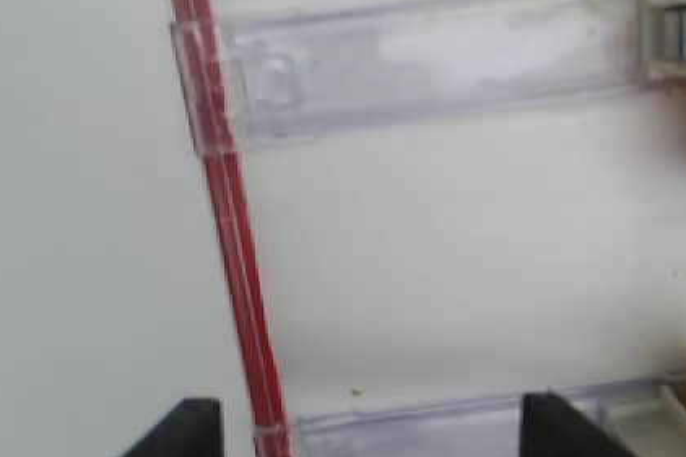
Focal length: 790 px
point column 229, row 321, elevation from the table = 0.0 cm
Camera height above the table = 24.0 cm
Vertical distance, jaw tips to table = 13.7 cm
